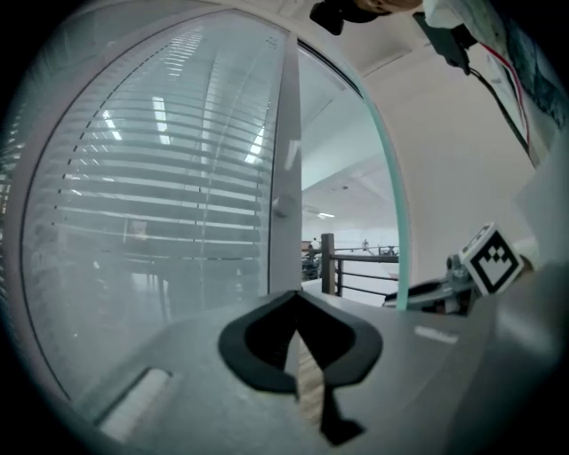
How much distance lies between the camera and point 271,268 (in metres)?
0.161

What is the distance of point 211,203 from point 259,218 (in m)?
0.060

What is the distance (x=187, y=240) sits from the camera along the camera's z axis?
0.125 metres

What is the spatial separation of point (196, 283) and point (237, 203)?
0.103 meters

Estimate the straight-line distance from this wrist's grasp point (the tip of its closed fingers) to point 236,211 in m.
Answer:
0.107

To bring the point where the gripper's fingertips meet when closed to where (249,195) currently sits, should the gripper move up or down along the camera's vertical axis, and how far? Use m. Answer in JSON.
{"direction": "up", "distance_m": 0.092}

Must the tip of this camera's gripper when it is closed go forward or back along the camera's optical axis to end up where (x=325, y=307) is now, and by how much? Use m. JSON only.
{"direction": "back", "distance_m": 0.040}

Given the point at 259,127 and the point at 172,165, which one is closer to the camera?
the point at 172,165

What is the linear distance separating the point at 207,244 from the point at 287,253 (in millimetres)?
99

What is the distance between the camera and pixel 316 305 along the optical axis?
7.4 cm

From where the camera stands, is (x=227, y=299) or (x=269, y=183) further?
(x=269, y=183)

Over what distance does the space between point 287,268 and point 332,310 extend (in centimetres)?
11.1

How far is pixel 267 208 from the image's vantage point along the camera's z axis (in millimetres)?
172

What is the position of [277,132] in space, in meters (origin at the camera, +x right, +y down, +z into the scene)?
(-0.015, -0.154, 0.196)

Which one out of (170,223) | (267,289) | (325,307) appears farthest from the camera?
(267,289)

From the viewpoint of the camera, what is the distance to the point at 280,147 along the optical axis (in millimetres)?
195

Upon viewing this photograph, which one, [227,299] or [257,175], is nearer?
[227,299]

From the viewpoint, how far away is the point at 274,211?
17.4cm

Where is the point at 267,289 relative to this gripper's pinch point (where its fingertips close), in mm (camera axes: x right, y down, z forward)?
(-32, 26, 46)

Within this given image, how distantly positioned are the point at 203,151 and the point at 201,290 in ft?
0.562

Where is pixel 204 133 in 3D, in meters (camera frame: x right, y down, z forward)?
(-0.117, -0.131, 0.150)

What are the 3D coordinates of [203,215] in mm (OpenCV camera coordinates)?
(-94, -11, 137)

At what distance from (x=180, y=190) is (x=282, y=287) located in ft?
0.568

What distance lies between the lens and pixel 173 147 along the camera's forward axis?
0.130 metres

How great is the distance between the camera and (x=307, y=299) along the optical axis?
84 mm

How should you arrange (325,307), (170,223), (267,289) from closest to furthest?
(325,307)
(170,223)
(267,289)

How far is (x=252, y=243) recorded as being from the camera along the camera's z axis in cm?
15.6
